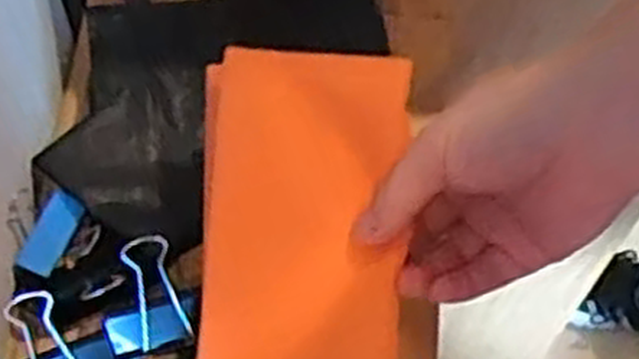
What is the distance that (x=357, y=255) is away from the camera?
0.427 m

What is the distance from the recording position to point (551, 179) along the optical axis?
38.1 cm

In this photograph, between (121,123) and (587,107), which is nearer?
(587,107)

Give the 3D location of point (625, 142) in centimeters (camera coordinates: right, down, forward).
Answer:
(11.4, -1.4, 37.1)

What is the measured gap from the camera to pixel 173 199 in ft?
1.574

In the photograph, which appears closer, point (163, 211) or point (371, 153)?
point (371, 153)

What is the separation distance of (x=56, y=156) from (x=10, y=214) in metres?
0.038

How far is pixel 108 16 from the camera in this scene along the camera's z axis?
1.714ft

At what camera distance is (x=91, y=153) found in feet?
1.586

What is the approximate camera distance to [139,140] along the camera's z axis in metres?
0.492

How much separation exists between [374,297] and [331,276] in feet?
0.068

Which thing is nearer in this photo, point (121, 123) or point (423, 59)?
point (121, 123)

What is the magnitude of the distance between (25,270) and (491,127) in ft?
0.739

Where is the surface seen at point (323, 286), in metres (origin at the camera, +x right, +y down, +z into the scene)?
(0.002, 0.045, 0.425)

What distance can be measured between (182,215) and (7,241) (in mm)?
80

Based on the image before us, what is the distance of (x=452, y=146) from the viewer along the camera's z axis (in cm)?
39.3

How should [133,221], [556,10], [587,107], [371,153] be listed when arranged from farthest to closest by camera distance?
1. [556,10]
2. [133,221]
3. [371,153]
4. [587,107]

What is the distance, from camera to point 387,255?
42.4cm

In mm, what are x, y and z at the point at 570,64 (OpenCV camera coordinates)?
(93, -43, 372)

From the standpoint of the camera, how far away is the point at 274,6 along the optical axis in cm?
52.9

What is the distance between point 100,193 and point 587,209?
225mm

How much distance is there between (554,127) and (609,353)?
0.850 meters

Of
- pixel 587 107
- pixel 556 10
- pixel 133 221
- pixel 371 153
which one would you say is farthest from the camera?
pixel 556 10
